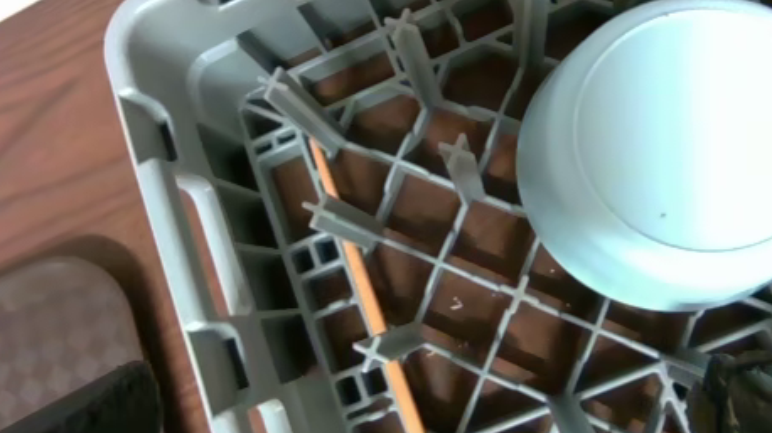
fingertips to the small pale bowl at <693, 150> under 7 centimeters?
No.

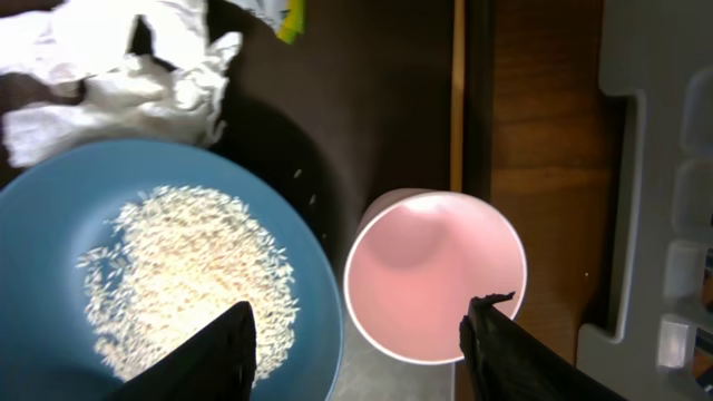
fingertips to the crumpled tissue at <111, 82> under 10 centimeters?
No.

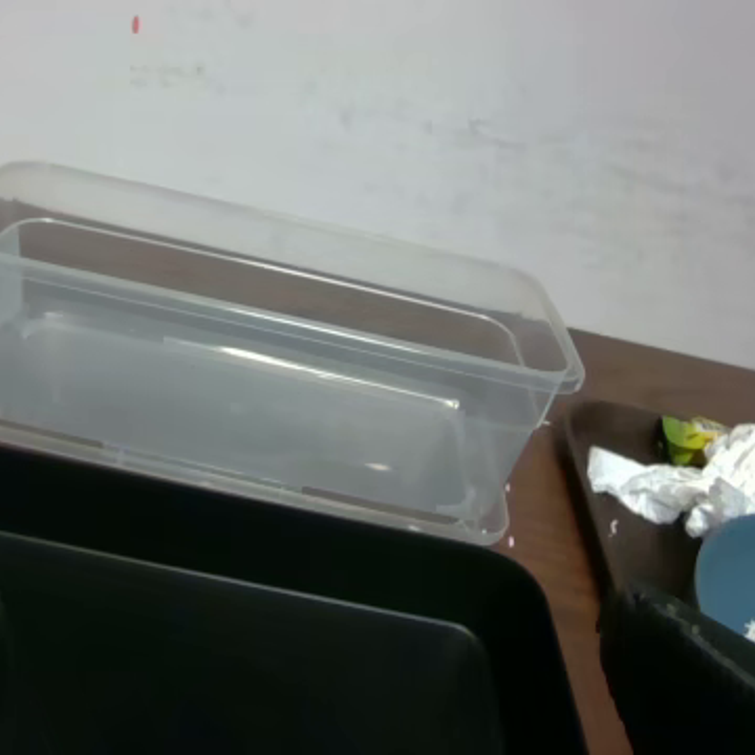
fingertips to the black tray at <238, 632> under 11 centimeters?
No.

